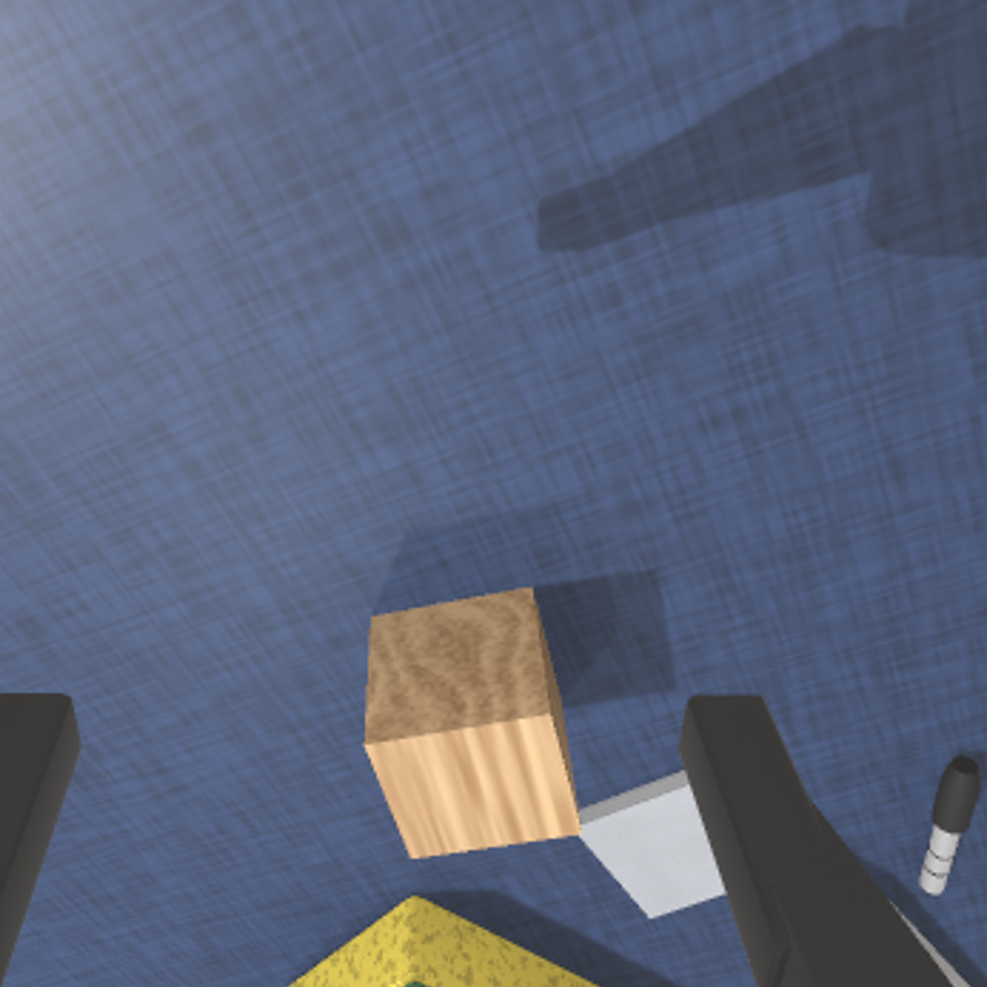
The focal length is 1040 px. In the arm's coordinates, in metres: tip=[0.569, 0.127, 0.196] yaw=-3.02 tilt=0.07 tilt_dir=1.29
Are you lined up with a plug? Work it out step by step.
Plug: at (951, 820)
Spot straight below the gripper: (393, 331)
Offset right in the picture ≈ 0.151 m
Offset up in the picture ≈ -0.139 m
Picture right, in the arm's axes = (cos(yaw), sin(yaw)) = (cos(-3.02), sin(-3.02)) = (-0.993, -0.121)
Picture up, in the arm's axes = (-sin(yaw), cos(yaw)) = (0.121, -0.993)
Move = offset right × picture right + offset up × picture up = 0.151 × (-0.993, -0.121) + (-0.139) × (0.121, -0.993) = (-0.167, 0.120) m
Target = tip + move = (0.569, 0.127) + (-0.167, 0.120) = (0.402, 0.247) m
Distance to move = √((-0.167)² + 0.120²) = 0.206 m
Lined up (within 0.02 m)? 0.206 ≥ 0.02, so no
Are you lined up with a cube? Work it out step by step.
Cube: at (469, 725)
Spot straight below the gripper: (393, 331)
Offset right in the picture ≈ 0.017 m
Offset up in the picture ≈ -0.073 m
Picture right, in the arm's axes = (cos(yaw), sin(yaw)) = (cos(-3.02), sin(-3.02)) = (-0.993, -0.121)
Picture up, in the arm's axes = (-sin(yaw), cos(yaw)) = (0.121, -0.993)
Move = offset right × picture right + offset up × picture up = 0.017 × (-0.993, -0.121) + (-0.073) × (0.121, -0.993) = (-0.026, 0.070) m
Target = tip + move = (0.569, 0.127) + (-0.026, 0.070) = (0.543, 0.197) m
Distance to move = √((-0.026)² + 0.070²) = 0.075 m
Lined up (within 0.02 m)? 0.075 ≥ 0.02, so no
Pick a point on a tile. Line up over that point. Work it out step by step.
Tile: at (654, 845)
Spot straight below the gripper: (393, 331)
Offset right in the picture ≈ 0.075 m
Offset up in the picture ≈ -0.158 m
Picture right, in the arm's axes = (cos(yaw), sin(yaw)) = (cos(-3.02), sin(-3.02)) = (-0.993, -0.121)
Picture up, in the arm's axes = (-sin(yaw), cos(yaw)) = (0.121, -0.993)
Move = offset right × picture right + offset up × picture up = 0.075 × (-0.993, -0.121) + (-0.158) × (0.121, -0.993) = (-0.094, 0.148) m
Target = tip + move = (0.569, 0.127) + (-0.094, 0.148) = (0.475, 0.275) m
Distance to move = √((-0.094)² + 0.148²) = 0.175 m
Lined up to begin with (within 0.02 m)? 0.175 ≥ 0.02, so no
